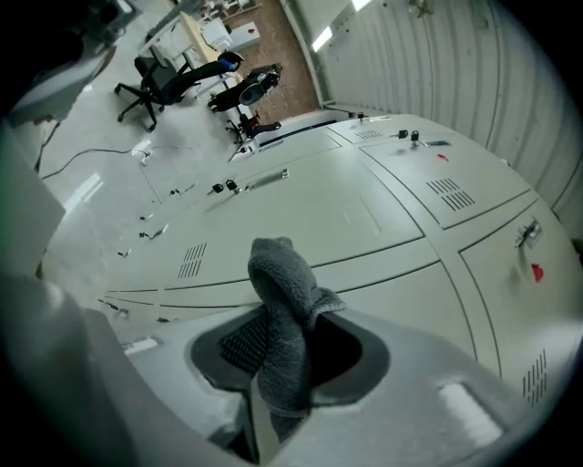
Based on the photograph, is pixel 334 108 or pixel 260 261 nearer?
pixel 260 261

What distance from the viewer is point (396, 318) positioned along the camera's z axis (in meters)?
0.088

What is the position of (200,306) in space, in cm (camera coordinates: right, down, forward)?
(-12.6, 10.0, 15.7)

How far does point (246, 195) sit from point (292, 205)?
13.3cm

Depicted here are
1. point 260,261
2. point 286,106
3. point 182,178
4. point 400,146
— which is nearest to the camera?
point 260,261

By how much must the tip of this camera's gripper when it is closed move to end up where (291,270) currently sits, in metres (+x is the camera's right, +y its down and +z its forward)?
(0.006, -0.029, -0.017)

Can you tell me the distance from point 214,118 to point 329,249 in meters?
3.428

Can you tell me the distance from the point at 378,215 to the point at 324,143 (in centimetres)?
30.5

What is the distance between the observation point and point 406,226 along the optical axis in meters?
0.133

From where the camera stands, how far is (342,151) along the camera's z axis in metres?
0.285

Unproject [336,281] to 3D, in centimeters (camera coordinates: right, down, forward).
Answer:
(4.3, 4.7, 12.7)

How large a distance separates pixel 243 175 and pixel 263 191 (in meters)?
0.157

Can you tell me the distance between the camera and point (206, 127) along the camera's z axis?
5.892ft

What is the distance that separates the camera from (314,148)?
0.345 meters

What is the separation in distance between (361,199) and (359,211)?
0.024 m

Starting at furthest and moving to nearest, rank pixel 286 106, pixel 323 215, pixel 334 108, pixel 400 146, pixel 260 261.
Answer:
pixel 286 106 > pixel 334 108 > pixel 400 146 > pixel 323 215 > pixel 260 261

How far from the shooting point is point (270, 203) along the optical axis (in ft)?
0.789

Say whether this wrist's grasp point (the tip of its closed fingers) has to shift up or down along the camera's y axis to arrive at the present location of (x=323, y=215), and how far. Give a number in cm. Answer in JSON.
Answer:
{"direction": "up", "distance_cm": 7.7}

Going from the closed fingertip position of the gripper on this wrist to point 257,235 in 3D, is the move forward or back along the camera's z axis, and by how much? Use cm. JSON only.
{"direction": "forward", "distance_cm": 9.4}

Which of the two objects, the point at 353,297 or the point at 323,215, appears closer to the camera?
the point at 353,297

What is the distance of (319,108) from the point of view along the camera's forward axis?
11.255 ft

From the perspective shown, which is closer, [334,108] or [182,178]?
[182,178]

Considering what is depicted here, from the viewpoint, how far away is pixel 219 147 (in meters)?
2.158

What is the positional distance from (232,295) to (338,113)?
169.34 inches

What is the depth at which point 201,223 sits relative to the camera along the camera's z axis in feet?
0.948

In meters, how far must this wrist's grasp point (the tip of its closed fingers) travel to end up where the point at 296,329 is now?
0.032

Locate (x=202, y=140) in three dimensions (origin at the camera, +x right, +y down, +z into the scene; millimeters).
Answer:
(-1400, -1452, 1684)
